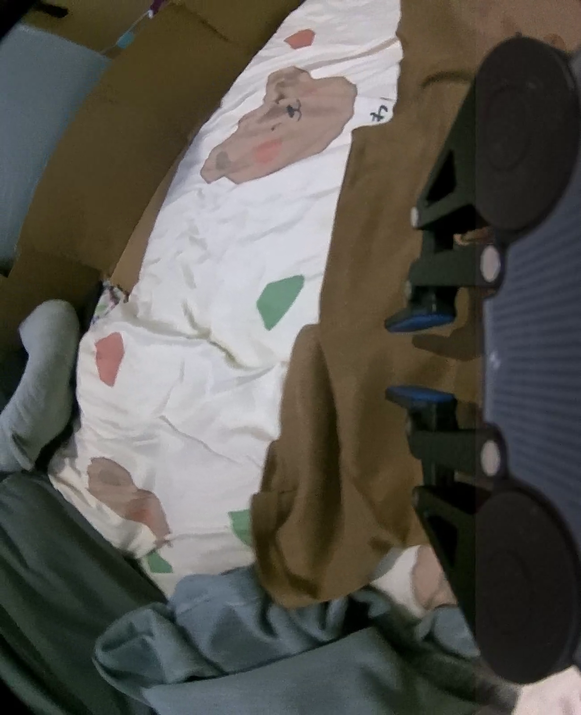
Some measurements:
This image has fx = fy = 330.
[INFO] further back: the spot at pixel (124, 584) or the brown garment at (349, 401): the spot at pixel (124, 584)
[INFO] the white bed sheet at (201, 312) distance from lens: 33.3 centimeters
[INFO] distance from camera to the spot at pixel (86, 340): 37.9 centimeters
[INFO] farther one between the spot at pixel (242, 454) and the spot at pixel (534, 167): the spot at pixel (242, 454)
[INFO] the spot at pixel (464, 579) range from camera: 6.1 centimeters
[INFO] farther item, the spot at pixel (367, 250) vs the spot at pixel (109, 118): the spot at pixel (109, 118)
